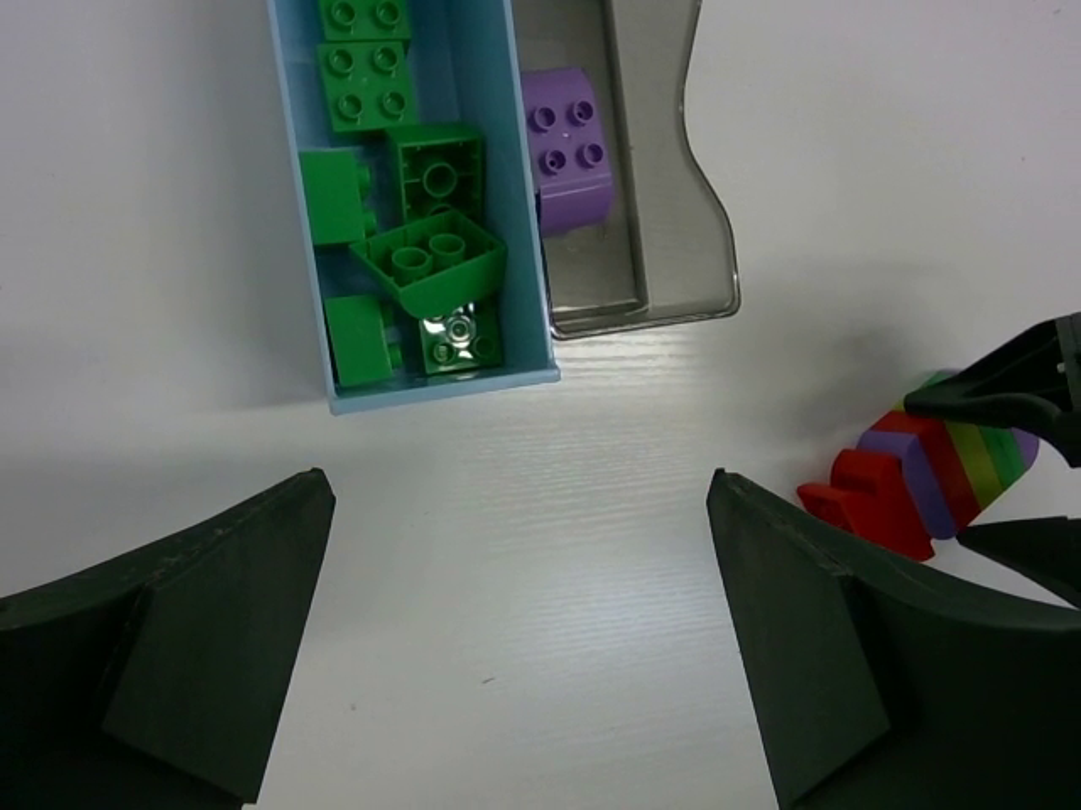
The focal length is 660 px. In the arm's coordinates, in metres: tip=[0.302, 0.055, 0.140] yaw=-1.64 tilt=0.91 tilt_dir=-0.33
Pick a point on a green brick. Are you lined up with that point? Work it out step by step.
Green brick: pixel (365, 75)
Where the gripper would land, going straight down: (426, 448)
Offset right in the picture ≈ -0.026 m
Offset up in the picture ≈ 0.142 m
Picture right, in the arm's axes = (cos(yaw), sin(yaw)) = (cos(-1.64), sin(-1.64)) = (-0.069, -0.998)
Picture up, in the arm's axes = (-sin(yaw), cos(yaw)) = (0.998, -0.069)
Move = offset right × picture right + offset up × picture up = -0.026 × (-0.069, -0.998) + 0.142 × (0.998, -0.069) = (0.144, 0.016) m
Goal = tip + move = (0.302, 0.055) + (0.144, 0.016) = (0.446, 0.071) m
Distance to move = √(0.144² + 0.016²) = 0.145 m
Lined up (within 0.02 m)? 0.145 ≥ 0.02, so no
